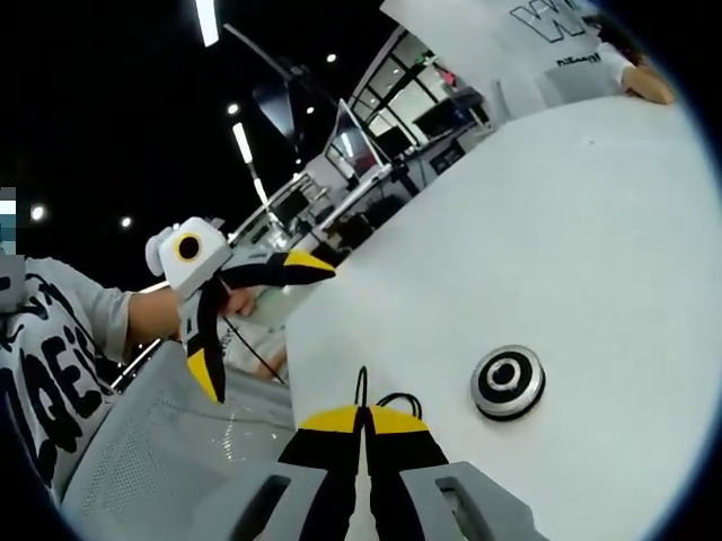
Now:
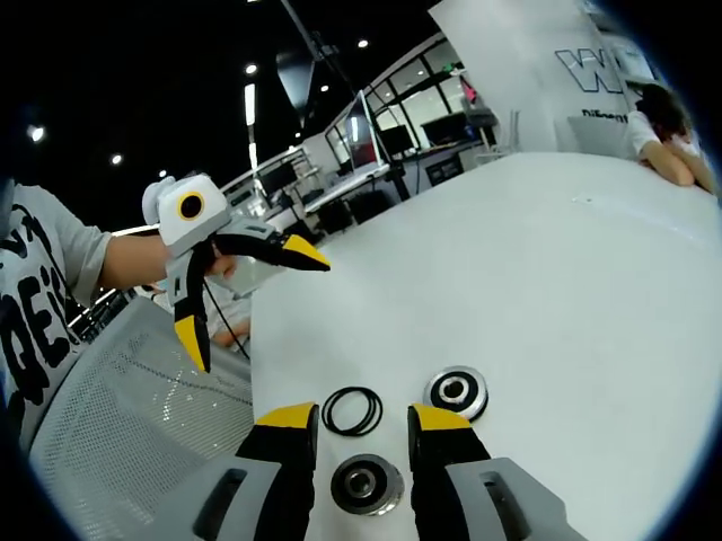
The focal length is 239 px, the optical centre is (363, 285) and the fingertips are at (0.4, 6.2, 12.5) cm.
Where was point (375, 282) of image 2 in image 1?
[399, 282]
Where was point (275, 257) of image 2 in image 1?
[281, 278]
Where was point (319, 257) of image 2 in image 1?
[322, 265]
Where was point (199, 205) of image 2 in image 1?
[196, 245]
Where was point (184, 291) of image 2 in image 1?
[195, 328]
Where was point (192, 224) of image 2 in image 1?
[194, 265]
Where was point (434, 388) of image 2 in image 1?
[482, 376]
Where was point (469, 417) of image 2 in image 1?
[527, 403]
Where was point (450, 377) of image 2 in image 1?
[498, 360]
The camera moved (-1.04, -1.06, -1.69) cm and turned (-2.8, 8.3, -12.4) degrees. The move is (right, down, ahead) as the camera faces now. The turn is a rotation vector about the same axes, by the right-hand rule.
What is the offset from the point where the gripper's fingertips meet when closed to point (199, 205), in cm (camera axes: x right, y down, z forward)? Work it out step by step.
In image 1: (196, 245)
Lens distortion: too large to triangulate
Estimated depth ≈ 17.5 cm
Right of the camera ≈ -15.3 cm
Down from the camera ≈ -7.5 cm
From the fingertips = (right, down, depth) − fingertips = (-15.3, -7.5, 17.5) − (0.4, 6.2, 12.5) = (-15.7, -13.7, 5.0) cm
Would the fingertips close on that exact spot? no
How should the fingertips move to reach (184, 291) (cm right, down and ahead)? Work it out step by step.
In image 1: (195, 328)
Lens distortion: too large to triangulate
Estimated depth ≈ 16.3 cm
Right of the camera ≈ -15.4 cm
Down from the camera ≈ 0.5 cm
From the fingertips = (right, down, depth) − fingertips = (-15.4, 0.5, 16.3) − (0.4, 6.2, 12.5) = (-15.8, -5.7, 3.8) cm
Would the fingertips close on that exact spot? no
